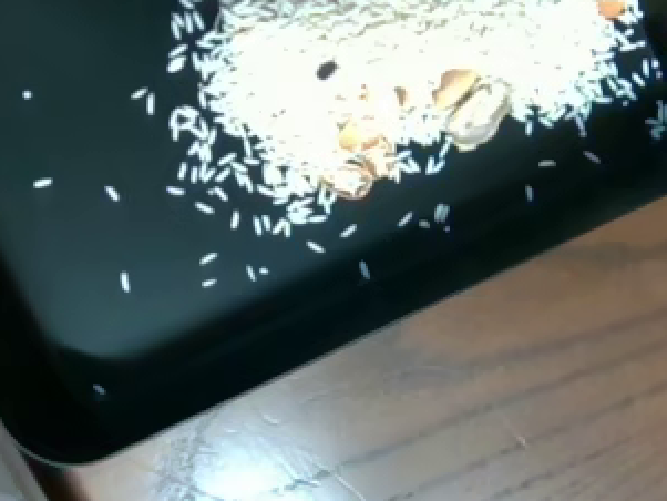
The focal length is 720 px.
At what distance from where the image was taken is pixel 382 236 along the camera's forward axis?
0.27m

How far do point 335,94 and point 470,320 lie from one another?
100 mm

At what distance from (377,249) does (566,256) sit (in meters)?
0.07

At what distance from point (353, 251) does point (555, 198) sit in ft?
0.26

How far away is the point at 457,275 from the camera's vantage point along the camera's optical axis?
0.851 feet

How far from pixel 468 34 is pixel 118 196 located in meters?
0.14

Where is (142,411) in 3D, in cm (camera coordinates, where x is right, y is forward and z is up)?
(-7.1, 26.2, -5.9)

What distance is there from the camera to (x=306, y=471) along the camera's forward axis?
28.2cm

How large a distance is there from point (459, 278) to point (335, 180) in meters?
0.06

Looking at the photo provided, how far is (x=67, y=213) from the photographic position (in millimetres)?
262

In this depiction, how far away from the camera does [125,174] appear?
0.858 ft

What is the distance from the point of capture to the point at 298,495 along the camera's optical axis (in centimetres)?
28.3

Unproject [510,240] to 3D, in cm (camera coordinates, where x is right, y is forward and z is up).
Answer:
(6.5, 26.8, 0.4)

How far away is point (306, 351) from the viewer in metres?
0.25

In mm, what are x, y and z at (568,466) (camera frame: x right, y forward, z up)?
(93, 288, -86)

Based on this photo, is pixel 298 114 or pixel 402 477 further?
pixel 402 477

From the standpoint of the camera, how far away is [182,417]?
0.24 meters

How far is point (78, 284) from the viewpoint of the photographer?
265 mm

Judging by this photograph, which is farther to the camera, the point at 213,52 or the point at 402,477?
the point at 402,477

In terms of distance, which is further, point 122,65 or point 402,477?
point 402,477

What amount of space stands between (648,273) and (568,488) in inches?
3.58
